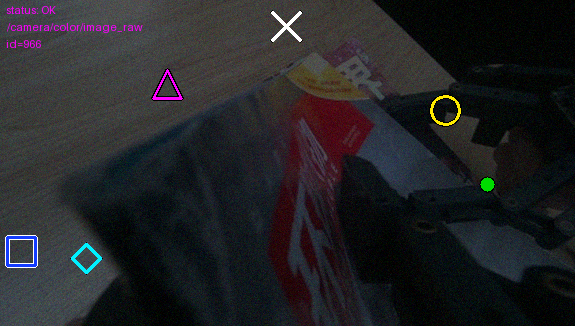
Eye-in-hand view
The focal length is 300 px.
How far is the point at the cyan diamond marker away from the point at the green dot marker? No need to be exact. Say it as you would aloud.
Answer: Thirty-three centimetres
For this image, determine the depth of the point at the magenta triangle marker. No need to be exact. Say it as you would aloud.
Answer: Twenty centimetres
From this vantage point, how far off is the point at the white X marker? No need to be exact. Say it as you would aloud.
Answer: Twenty-seven centimetres
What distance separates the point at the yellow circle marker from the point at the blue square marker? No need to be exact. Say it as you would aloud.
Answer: Twenty-five centimetres
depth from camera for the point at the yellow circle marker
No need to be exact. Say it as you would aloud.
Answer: Twenty centimetres
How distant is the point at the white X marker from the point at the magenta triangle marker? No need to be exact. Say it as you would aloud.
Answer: Thirteen centimetres
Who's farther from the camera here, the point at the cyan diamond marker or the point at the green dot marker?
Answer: The point at the green dot marker
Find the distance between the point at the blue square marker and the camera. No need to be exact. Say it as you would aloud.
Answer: Thirteen centimetres
